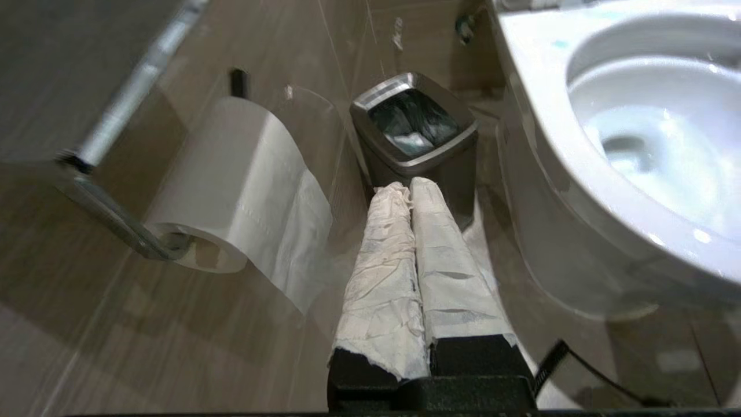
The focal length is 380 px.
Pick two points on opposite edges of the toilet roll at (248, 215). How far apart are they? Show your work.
True span ≈ 10.9 cm
Edges: (226, 272), (284, 126)
Span in the image = sqrt((284 - 226)^2 + (272 - 126)^2) = 157 px
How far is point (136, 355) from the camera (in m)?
0.27
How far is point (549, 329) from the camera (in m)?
0.72
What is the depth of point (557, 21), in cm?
55.7
